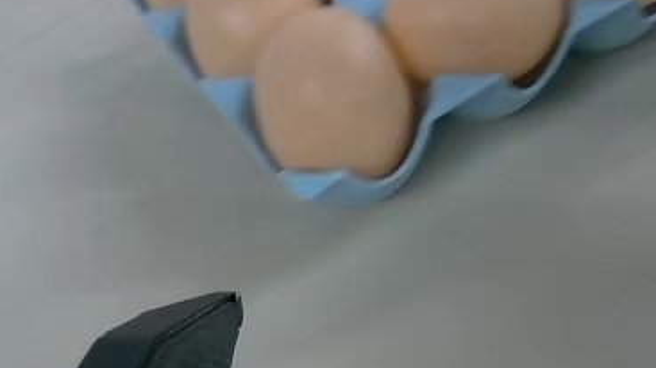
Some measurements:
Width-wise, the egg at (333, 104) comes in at 4.4 cm.
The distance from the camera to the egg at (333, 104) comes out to 18.1 cm.
